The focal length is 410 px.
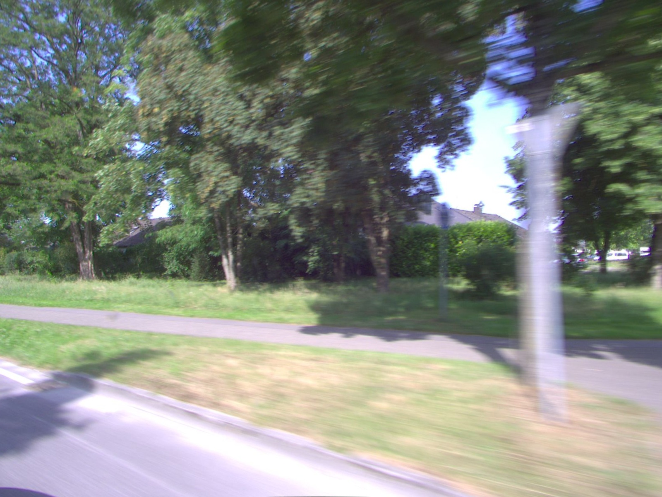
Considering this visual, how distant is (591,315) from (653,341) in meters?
1.77

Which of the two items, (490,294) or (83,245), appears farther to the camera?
(83,245)

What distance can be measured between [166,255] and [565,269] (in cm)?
2132

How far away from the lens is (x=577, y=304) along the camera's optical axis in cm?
1025

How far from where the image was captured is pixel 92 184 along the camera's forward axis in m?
21.1

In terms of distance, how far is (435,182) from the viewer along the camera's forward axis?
966 cm

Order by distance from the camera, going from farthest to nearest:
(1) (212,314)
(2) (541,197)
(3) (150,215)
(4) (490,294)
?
(3) (150,215), (4) (490,294), (1) (212,314), (2) (541,197)

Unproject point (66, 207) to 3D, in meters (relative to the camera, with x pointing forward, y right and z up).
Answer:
(24.19, -16.09, 2.40)

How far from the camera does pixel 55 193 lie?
66.0 feet

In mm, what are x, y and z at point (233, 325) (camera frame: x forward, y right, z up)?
(9568, -2324, -1758)

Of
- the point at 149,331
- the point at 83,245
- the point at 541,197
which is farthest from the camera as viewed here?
the point at 83,245

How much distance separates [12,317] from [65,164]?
13850mm

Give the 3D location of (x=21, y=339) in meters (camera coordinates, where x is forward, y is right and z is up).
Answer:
(7.55, -5.94, -1.68)

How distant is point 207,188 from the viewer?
10.9 meters

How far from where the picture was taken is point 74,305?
13.3m

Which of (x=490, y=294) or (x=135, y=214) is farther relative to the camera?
(x=135, y=214)

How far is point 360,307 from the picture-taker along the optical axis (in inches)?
414

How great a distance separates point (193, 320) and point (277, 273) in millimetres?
13684

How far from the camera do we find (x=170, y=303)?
42.9ft

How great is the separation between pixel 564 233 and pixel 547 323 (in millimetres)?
12178

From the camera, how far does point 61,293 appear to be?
15.8 meters

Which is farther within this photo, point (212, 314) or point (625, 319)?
point (212, 314)

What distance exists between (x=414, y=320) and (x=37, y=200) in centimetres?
2026
